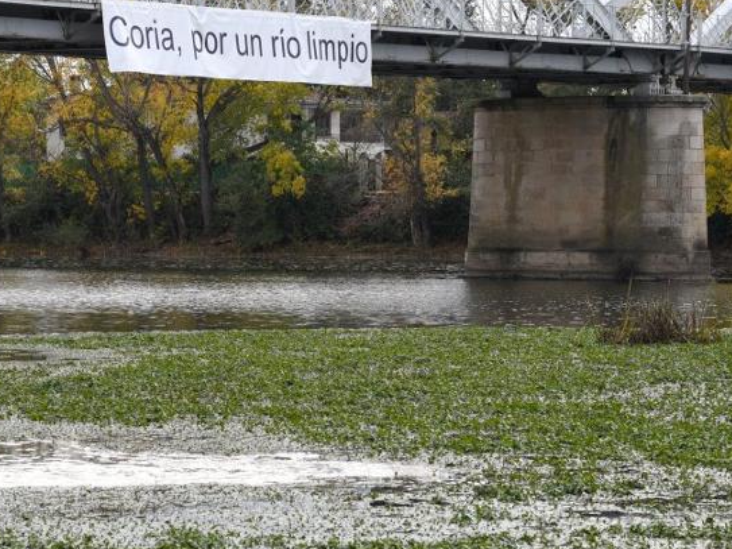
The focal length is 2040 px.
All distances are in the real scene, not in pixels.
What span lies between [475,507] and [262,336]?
1737cm

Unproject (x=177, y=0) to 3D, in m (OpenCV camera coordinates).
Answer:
(-6.35, -9.21, 69.01)

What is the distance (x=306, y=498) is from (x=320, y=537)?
5.02ft

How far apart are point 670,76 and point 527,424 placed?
5234 cm

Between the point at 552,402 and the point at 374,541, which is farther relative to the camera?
the point at 552,402

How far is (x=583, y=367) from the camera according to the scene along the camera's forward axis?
877 inches

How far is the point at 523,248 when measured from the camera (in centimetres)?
6564

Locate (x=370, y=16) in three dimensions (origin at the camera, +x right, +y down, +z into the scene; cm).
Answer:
(12, -774, 6159)

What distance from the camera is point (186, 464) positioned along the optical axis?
44.9ft

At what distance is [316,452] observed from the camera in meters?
14.4

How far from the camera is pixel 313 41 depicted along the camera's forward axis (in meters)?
57.0

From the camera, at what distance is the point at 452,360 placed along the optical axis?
2353cm

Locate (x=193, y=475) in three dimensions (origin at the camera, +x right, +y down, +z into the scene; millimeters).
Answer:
(-1106, 1288, 13083)

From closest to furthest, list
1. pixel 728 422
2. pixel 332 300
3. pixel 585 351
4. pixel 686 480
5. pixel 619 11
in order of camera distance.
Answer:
pixel 686 480, pixel 728 422, pixel 585 351, pixel 332 300, pixel 619 11

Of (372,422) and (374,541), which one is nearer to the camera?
(374,541)

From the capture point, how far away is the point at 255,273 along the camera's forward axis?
6690cm

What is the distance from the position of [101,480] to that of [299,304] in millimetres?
30556

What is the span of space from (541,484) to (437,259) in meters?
67.0

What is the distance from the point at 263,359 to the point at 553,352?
3.76 metres

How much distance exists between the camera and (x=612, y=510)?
11.5 meters

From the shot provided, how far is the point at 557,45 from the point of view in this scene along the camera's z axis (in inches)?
2517

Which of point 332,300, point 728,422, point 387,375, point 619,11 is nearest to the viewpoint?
point 728,422

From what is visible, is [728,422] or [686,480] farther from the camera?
[728,422]
